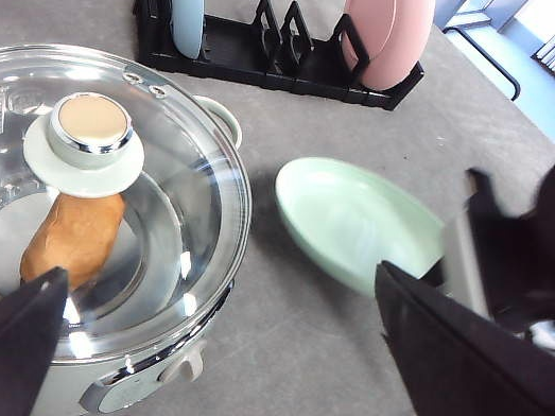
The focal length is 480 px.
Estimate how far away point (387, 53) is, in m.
0.652
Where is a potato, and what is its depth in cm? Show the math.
Position in the image: (74, 238)
Opposite edges: (45, 221), (106, 258)
Size in pixels = √((106 - 45)² + (258 - 221)²) = 71 px
True size ≈ 5.0 cm
Distance = focal length · true size / size in pixels = 480 · 5.0 / 71 = 33.8 cm
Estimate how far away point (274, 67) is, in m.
0.670
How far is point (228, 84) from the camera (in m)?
0.659
